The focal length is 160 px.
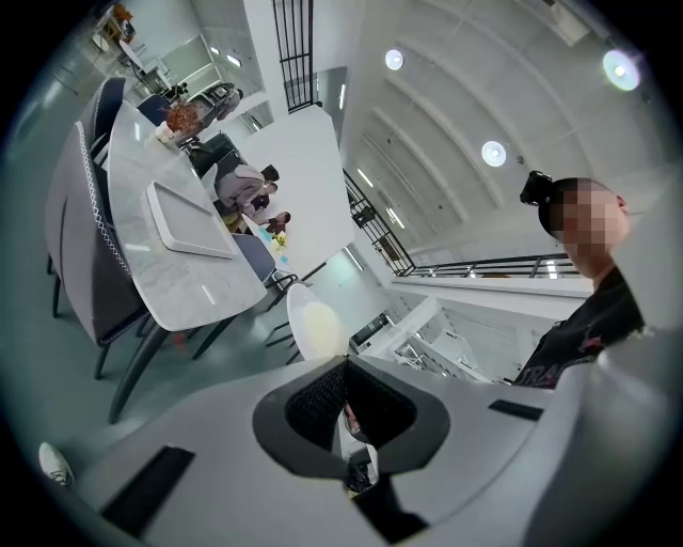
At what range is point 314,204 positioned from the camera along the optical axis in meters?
3.20

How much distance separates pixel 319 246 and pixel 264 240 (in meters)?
1.77

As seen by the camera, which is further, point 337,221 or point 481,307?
point 337,221

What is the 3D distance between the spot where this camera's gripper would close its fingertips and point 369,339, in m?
5.00

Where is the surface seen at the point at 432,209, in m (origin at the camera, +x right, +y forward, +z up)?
(3.017, 4.785, 2.199)

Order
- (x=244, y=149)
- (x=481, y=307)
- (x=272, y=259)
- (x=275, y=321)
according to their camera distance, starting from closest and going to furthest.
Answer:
(x=272, y=259)
(x=481, y=307)
(x=275, y=321)
(x=244, y=149)

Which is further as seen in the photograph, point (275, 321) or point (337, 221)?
point (337, 221)

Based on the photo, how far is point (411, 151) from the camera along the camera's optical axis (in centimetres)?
399.5

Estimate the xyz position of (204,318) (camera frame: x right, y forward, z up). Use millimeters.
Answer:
(-319, 299, -101)

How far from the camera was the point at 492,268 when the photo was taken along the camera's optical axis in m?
2.25

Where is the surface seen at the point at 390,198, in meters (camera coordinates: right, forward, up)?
(1.840, 5.787, 3.006)

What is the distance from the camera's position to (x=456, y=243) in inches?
162.20

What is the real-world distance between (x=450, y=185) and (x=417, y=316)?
13.137 ft

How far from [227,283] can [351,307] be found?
4.58 metres

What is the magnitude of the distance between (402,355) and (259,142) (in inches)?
210.32

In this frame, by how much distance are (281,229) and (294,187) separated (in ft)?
3.38

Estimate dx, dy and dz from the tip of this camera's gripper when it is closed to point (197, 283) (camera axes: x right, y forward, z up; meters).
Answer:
(-0.393, 0.235, 0.032)

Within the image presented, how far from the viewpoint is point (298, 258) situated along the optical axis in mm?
3181

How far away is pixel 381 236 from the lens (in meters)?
5.07

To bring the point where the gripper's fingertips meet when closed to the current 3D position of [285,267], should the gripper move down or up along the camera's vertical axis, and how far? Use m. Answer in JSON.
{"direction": "up", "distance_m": 0.135}

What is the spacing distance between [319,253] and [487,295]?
2.94 m

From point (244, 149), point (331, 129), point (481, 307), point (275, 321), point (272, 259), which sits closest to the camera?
point (272, 259)

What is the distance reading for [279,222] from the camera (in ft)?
9.21

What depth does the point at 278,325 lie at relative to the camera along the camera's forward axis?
2.32 m

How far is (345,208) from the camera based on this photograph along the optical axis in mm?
3381

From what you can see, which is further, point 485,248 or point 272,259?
point 485,248

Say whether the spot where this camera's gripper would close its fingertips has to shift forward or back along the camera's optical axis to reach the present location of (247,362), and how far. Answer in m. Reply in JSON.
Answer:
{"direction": "forward", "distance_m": 1.177}
